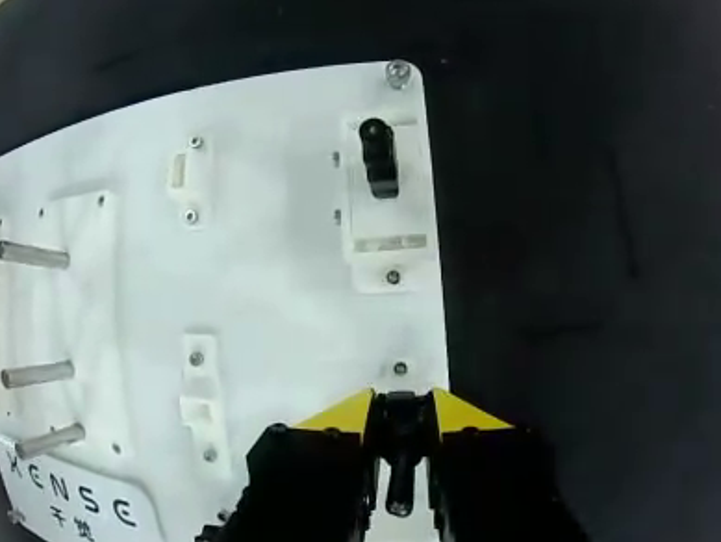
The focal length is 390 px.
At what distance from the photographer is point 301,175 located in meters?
0.144

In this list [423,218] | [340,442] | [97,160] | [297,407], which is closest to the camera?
[340,442]

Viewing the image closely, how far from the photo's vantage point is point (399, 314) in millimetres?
135

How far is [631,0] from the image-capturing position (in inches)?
5.50

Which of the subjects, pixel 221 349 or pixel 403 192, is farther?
pixel 221 349

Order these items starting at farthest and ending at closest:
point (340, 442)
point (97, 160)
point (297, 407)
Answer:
point (97, 160)
point (297, 407)
point (340, 442)

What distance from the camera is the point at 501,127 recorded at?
0.468 feet

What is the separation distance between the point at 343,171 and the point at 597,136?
10.9cm

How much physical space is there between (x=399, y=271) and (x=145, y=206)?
113 millimetres

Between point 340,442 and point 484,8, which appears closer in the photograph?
point 340,442

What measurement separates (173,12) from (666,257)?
28.0cm

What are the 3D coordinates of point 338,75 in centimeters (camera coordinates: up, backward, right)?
(7.9, -14.6, -1.1)

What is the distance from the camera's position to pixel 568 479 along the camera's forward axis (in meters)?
0.128

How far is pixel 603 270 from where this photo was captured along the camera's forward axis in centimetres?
13.3

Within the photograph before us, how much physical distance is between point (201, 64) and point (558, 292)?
0.191 meters

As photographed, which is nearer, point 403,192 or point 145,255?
point 403,192

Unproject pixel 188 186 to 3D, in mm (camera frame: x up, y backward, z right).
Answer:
(31, -140, -68)

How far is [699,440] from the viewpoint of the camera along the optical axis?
0.391 feet

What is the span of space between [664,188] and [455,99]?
0.102 metres

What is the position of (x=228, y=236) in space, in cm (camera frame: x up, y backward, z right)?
(1.3, -14.6, -5.1)

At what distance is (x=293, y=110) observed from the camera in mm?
147

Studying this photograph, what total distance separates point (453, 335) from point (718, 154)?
0.539ft

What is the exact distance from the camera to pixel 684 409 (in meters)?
0.122
